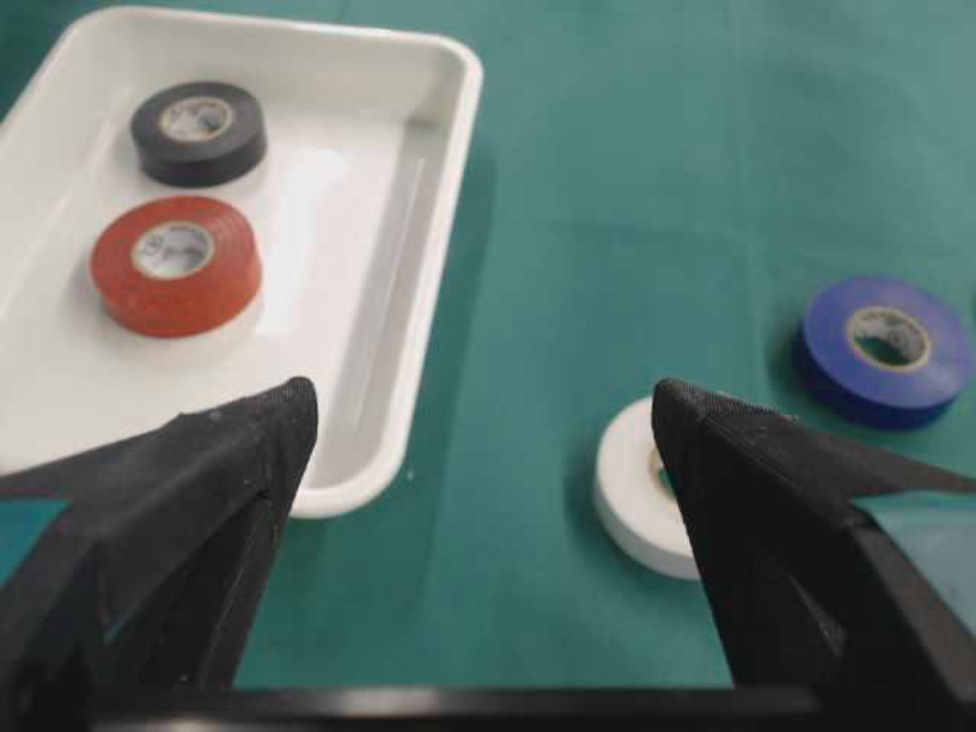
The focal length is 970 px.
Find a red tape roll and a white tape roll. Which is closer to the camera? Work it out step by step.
Red tape roll: at (177, 263), depth ≈ 43.8 cm
White tape roll: at (638, 511), depth ≈ 36.5 cm
Compare the depths: 36.5 < 43.8
Answer: white tape roll
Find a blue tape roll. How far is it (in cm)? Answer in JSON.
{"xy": [882, 351], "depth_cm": 43.4}
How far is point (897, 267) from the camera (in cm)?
47.5
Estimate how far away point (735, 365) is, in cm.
43.3
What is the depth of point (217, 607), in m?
0.131
